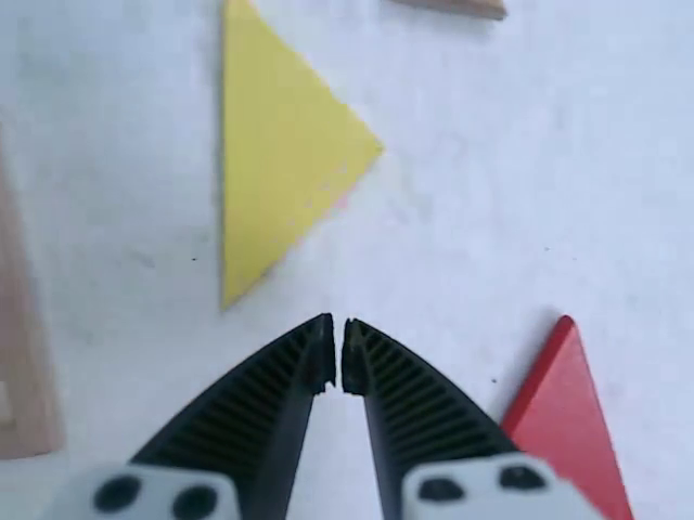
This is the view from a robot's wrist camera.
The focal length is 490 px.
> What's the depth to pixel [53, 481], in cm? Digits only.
16.6
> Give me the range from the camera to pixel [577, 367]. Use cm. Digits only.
14.7
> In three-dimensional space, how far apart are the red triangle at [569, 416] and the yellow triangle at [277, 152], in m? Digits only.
0.118
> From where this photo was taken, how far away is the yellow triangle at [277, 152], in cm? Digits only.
14.1
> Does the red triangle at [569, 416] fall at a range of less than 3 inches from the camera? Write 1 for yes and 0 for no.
0
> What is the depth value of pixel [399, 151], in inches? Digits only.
5.8
